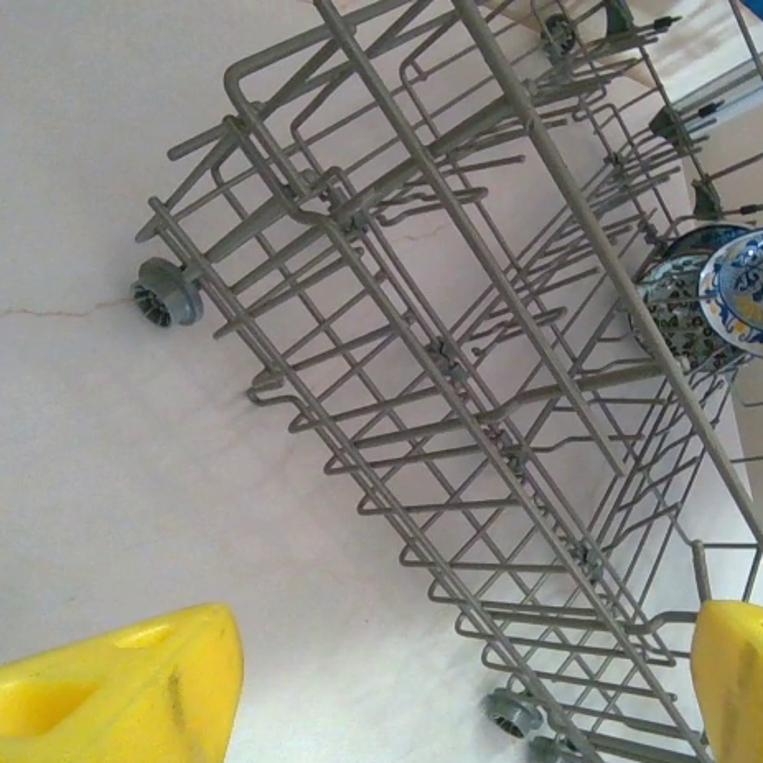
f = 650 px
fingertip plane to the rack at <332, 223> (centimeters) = 14
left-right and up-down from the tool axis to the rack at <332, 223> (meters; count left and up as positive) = 0.04, 0.03
